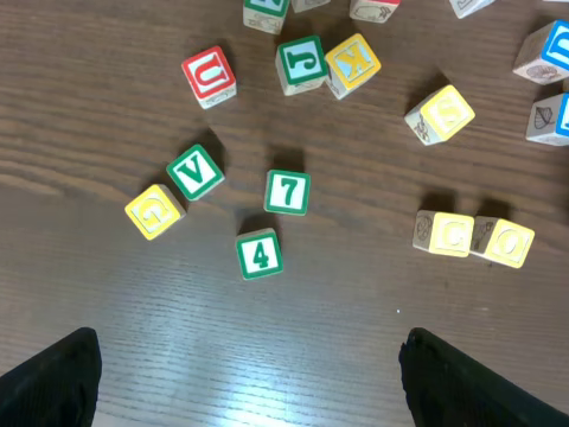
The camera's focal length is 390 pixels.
If the green cube at (288, 184) tows the yellow cube at (154, 211) behind it, which way is the pair heading in the image, left or right?
Options: right | left
Answer:
right
If motion from the blue-edged cube at (566, 116)'s position to the green cube at (288, 184)'s position continued one more equal step, would it end up to the right or left of the green cube at (288, 184)?
Options: left | right
Answer:
left
Is more or less of the blue-edged cube at (566, 116) found on the photo's left half than on its right half?
Options: less | more
Answer:
less
